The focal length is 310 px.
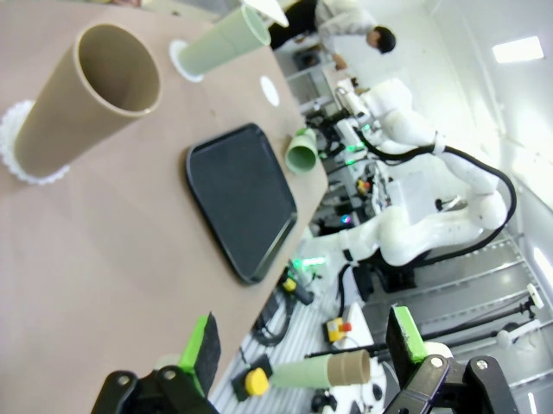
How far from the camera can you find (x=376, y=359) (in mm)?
1365

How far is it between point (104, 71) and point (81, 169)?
0.421ft

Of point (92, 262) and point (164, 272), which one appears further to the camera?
point (164, 272)

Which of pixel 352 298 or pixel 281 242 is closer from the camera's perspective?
pixel 281 242

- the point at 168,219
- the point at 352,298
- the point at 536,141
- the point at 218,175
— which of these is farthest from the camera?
the point at 536,141

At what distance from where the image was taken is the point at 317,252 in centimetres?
107.5

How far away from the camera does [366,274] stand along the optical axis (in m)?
2.753

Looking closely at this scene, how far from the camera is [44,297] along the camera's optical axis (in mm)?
235

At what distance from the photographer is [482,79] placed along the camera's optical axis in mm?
3293

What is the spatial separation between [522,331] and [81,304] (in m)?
1.563

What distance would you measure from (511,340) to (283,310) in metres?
1.058

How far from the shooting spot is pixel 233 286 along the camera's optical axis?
50.5cm

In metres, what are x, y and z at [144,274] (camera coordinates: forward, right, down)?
(0.356, -0.158, 0.075)

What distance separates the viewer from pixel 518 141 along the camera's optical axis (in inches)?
114.86

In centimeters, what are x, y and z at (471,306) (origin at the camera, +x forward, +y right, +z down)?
(313.3, 232.0, 111.3)

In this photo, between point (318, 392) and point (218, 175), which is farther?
point (318, 392)

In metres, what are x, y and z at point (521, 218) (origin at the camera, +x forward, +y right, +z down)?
(3.302, 3.270, 0.078)

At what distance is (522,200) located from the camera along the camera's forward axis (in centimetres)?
319.1

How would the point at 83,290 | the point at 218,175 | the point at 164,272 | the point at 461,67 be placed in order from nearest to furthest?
the point at 83,290, the point at 164,272, the point at 218,175, the point at 461,67

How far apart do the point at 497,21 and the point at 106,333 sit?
404.8 cm

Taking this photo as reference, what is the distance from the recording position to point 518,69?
2.415 meters

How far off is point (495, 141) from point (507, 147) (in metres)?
0.311

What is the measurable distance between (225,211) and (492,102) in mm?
4250
